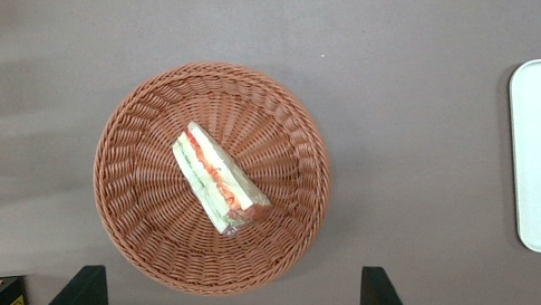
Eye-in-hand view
Which side of the round reddish-brown wicker basket at pixel (132, 196) are the jaws on in the picture, left or right?
a. right
b. left
=> a
left or right: which way does the sandwich go to reach the round reddish-brown wicker basket at pixel (132, 196)?
a. right
b. left
=> b
